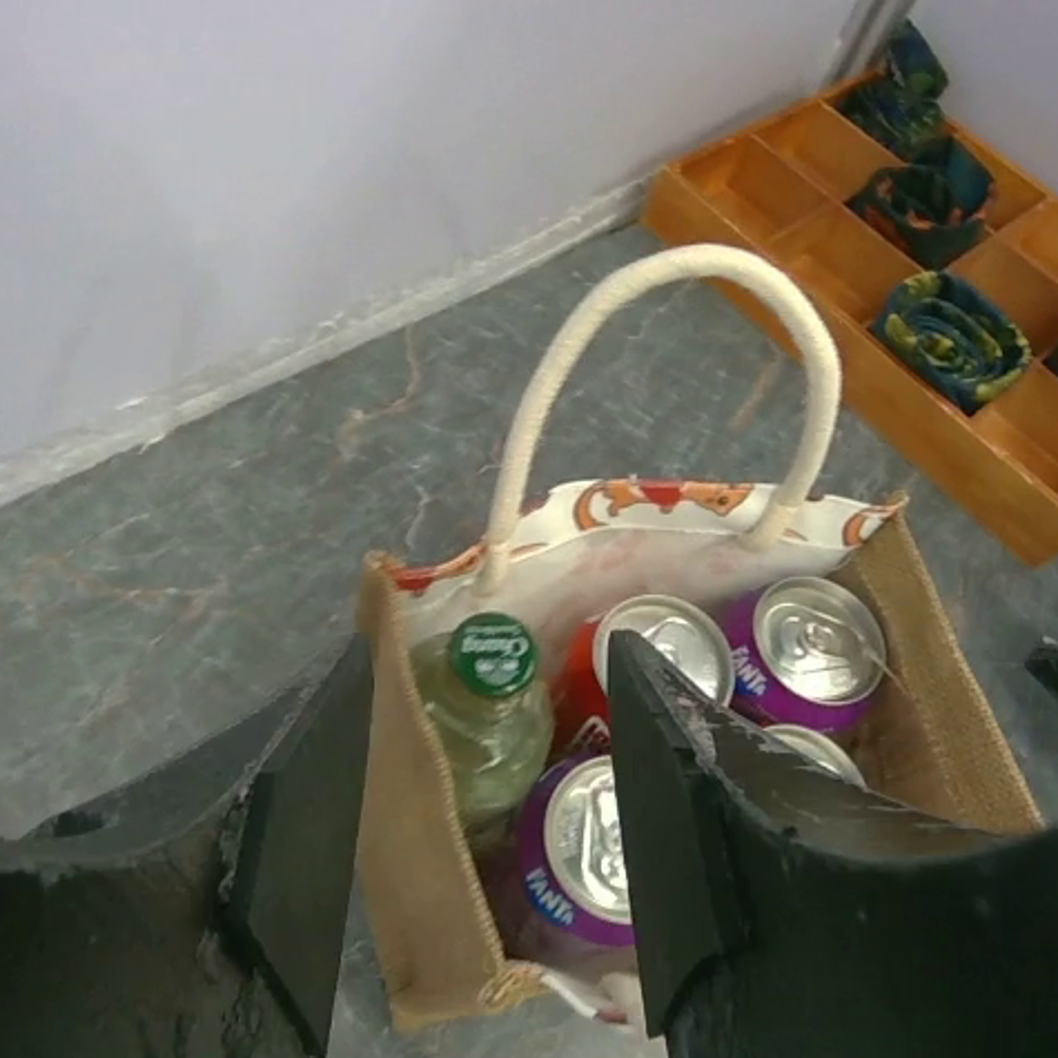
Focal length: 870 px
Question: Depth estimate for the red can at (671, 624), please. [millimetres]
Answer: 330mm.

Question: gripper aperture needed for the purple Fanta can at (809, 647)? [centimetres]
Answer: 6.0cm.

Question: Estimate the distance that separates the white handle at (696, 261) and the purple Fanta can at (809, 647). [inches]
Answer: 6.5in.

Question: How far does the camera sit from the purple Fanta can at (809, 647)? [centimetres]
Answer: 33.6cm.

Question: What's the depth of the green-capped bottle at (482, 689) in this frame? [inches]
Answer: 9.8in.

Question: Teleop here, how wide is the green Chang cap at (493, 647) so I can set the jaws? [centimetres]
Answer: 2.5cm.

